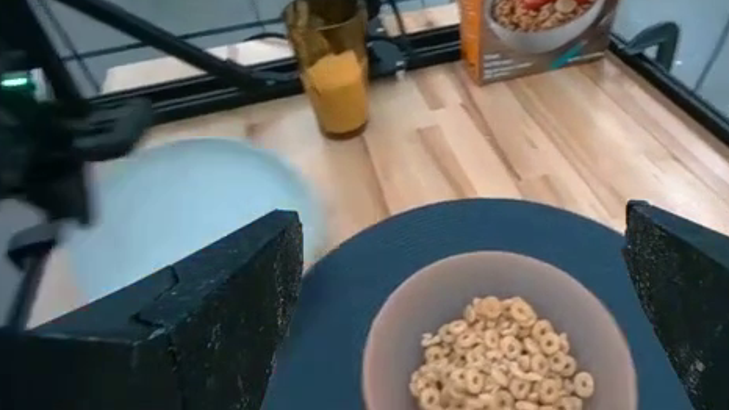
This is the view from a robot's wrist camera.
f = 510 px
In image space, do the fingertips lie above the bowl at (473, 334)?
yes
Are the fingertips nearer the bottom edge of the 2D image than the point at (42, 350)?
no
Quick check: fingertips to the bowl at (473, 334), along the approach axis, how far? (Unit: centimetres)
21.0 cm
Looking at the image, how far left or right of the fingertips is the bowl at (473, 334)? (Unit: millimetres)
27 mm to the right
